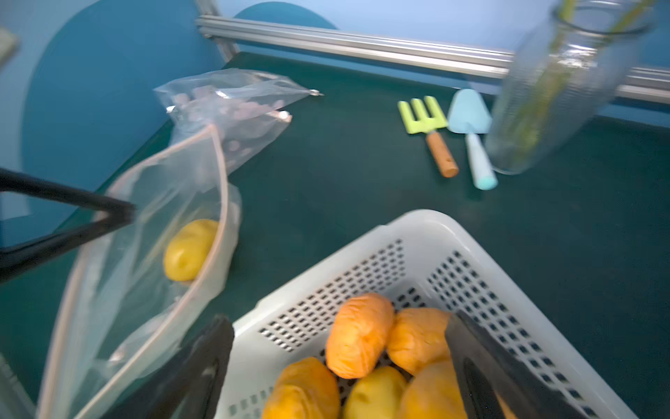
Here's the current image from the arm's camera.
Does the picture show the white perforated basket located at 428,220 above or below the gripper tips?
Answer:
above
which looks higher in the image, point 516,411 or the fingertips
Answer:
the fingertips
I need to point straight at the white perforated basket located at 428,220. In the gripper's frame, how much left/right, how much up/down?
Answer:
right by 9.4 centimeters, then down by 3.8 centimeters
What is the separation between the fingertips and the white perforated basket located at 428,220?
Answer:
17.6 centimeters
